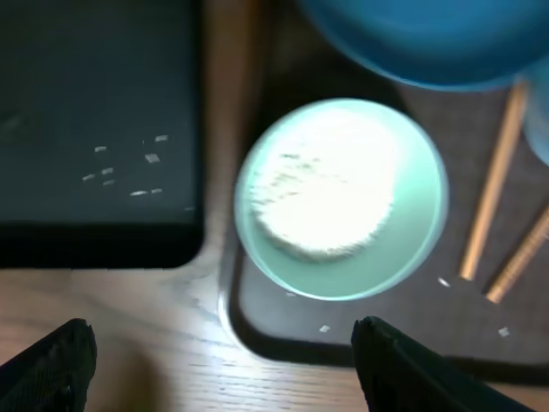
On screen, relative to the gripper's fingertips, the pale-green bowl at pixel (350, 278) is higher.
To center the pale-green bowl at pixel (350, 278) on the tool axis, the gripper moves 8.6 cm to the right and 7.7 cm down.
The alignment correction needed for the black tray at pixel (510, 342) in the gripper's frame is 22.7 cm to the right and 14.9 cm down.
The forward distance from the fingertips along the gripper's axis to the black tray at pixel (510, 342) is 14.1 cm.
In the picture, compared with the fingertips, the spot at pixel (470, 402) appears lower.
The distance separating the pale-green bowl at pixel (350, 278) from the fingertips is 17.1 cm.
